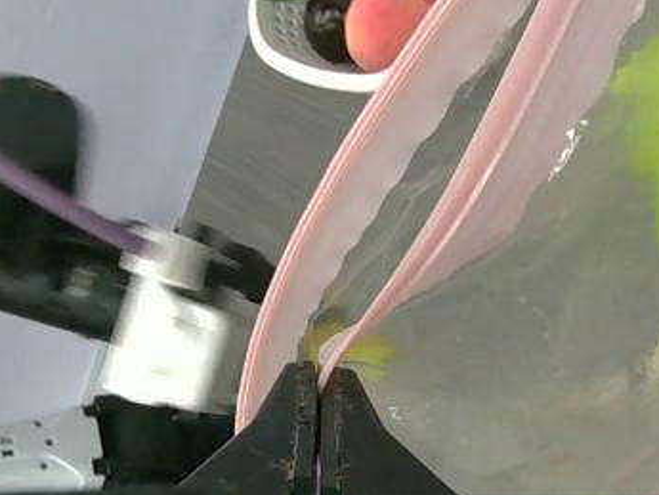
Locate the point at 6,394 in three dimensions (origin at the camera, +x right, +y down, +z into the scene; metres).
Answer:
(-0.380, 0.173, 0.873)

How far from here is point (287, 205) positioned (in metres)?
0.69

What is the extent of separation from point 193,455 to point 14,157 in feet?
1.25

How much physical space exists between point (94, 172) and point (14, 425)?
35.5 cm

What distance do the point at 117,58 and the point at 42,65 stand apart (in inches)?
3.02

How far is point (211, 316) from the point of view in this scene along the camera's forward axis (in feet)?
0.95

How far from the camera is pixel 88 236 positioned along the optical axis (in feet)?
1.10

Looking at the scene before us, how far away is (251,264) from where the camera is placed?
34.5 cm

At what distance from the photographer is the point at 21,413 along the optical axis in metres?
0.89

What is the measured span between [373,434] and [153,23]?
77.1cm

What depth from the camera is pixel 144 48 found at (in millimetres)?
806

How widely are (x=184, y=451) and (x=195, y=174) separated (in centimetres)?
34.4

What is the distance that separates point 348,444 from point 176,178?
81.5cm

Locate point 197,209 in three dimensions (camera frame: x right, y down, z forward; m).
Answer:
(-0.140, -0.040, 0.803)

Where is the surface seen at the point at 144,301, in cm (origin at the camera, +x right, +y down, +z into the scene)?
(-7.4, 2.2, 30.1)

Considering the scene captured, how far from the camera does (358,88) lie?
1.663 feet

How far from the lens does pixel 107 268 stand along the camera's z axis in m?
0.35

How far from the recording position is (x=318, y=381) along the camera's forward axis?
0.13 meters
